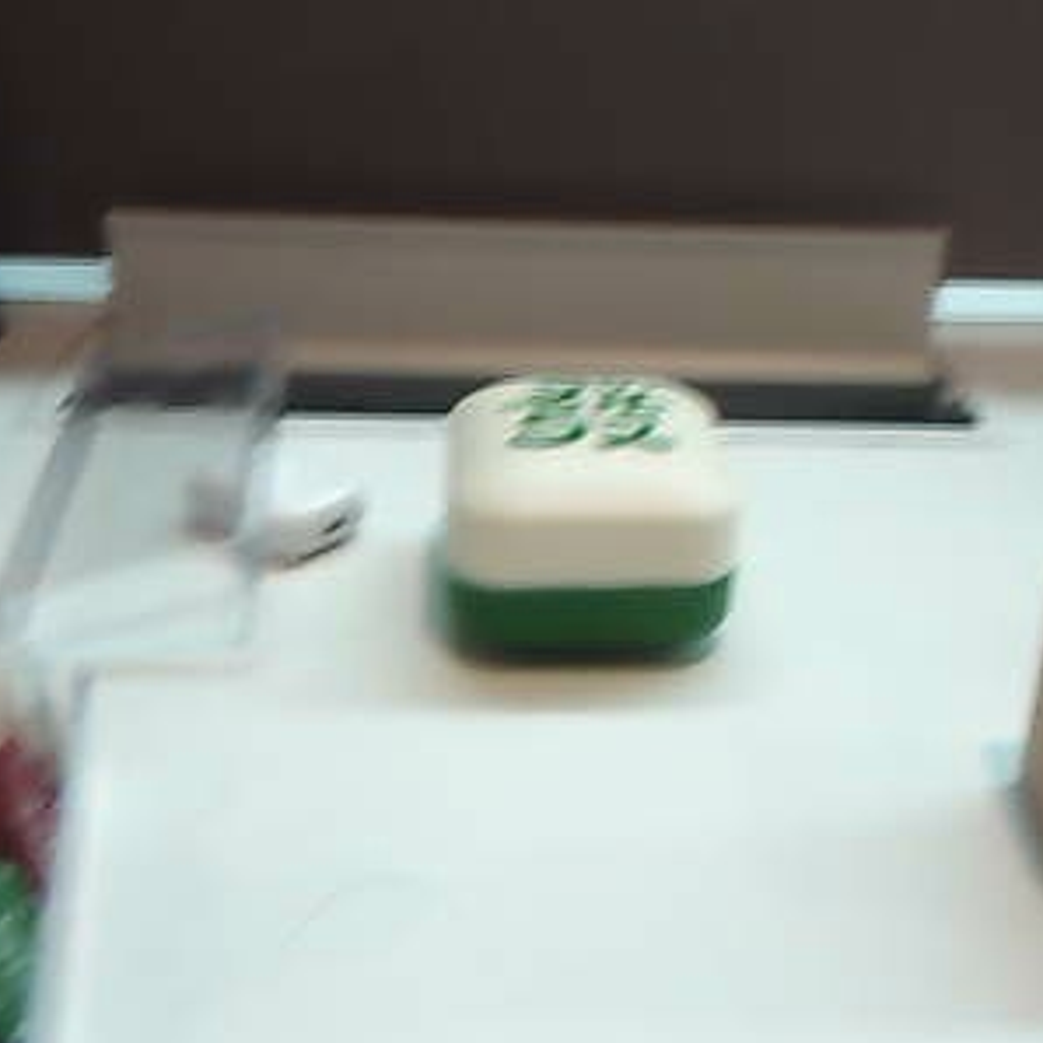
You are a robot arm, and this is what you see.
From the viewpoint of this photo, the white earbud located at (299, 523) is 52.7 centimeters away.
